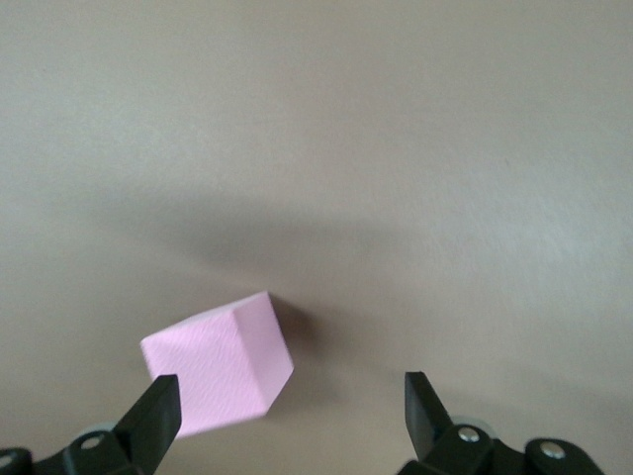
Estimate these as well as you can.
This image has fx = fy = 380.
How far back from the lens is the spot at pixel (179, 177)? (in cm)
About 27.7cm
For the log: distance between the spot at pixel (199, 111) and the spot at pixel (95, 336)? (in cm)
About 19.0cm
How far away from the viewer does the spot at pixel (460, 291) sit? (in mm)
About 246mm
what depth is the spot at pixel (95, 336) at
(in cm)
About 29.3cm
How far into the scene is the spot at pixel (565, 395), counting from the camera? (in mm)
About 237mm
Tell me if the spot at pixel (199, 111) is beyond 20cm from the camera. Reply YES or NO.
YES
